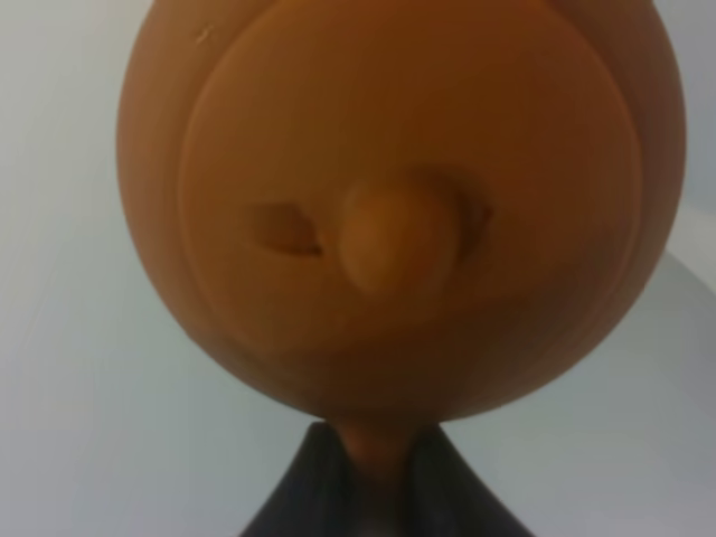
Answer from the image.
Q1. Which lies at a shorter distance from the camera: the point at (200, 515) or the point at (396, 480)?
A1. the point at (396, 480)

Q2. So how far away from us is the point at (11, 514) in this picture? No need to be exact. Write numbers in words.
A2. twenty-four centimetres

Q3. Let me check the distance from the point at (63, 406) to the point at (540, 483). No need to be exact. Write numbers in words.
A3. seventeen centimetres

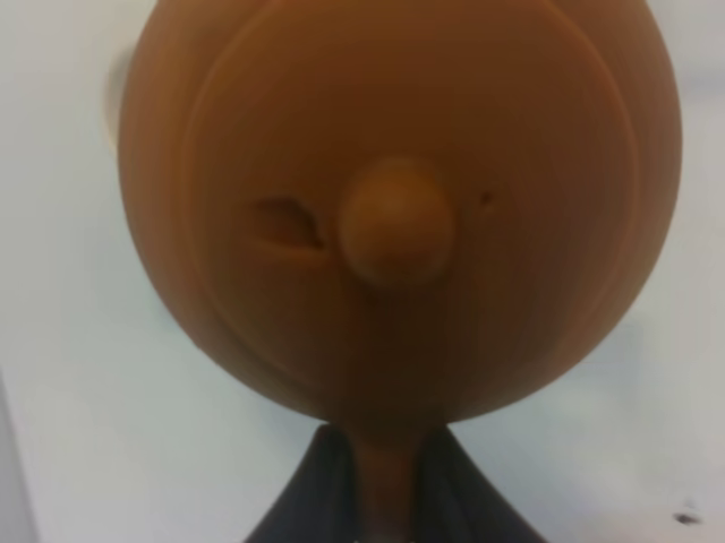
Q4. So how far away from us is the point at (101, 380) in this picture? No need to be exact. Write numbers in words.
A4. thirty-three centimetres

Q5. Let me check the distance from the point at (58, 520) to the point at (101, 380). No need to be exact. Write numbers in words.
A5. nine centimetres

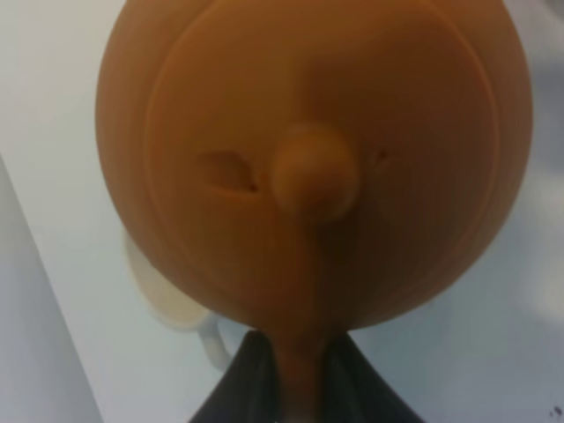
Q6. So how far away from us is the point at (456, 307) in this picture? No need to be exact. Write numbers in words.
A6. nineteen centimetres

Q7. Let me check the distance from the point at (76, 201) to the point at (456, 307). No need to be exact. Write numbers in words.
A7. nineteen centimetres

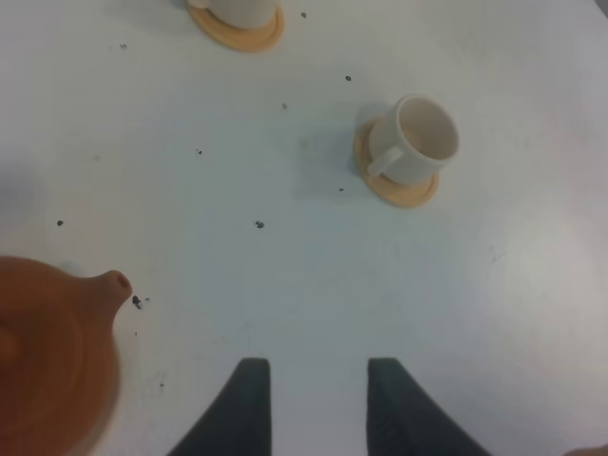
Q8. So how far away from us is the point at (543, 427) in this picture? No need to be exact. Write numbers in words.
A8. forty centimetres

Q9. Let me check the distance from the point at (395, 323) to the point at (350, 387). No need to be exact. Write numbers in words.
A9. five centimetres

